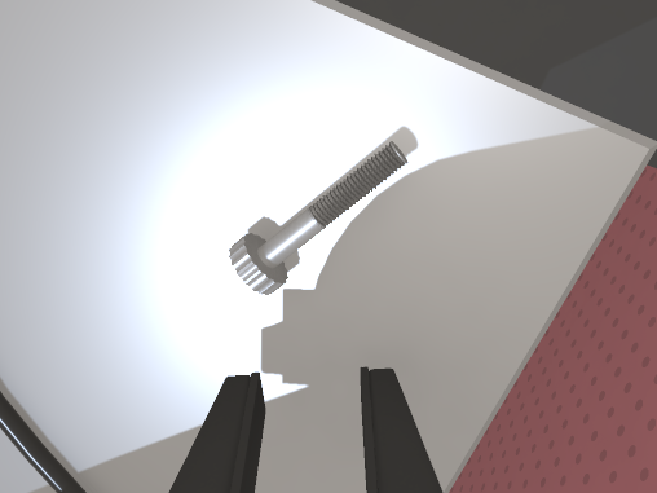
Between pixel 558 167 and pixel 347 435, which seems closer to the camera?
pixel 558 167

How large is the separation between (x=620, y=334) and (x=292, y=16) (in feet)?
2.336

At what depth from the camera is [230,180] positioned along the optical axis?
132 millimetres

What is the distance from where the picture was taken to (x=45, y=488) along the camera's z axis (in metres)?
0.169

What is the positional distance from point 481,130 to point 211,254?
7.0 cm

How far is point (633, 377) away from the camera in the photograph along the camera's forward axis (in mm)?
626

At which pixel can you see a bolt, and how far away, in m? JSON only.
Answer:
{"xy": [269, 255], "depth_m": 0.124}

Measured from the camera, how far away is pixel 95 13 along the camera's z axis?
127 mm

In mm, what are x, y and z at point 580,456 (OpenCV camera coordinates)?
(312, 260, 662)

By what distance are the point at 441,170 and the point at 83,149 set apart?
0.278ft

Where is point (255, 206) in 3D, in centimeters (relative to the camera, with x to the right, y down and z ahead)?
(-1.7, -0.9, 13.2)

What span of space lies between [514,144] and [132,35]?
8.7cm

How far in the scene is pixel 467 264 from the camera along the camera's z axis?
0.127 metres

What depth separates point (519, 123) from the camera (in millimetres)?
117

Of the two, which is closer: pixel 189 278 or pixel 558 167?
pixel 558 167

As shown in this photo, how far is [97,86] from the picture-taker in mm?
131

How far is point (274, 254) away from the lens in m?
0.124
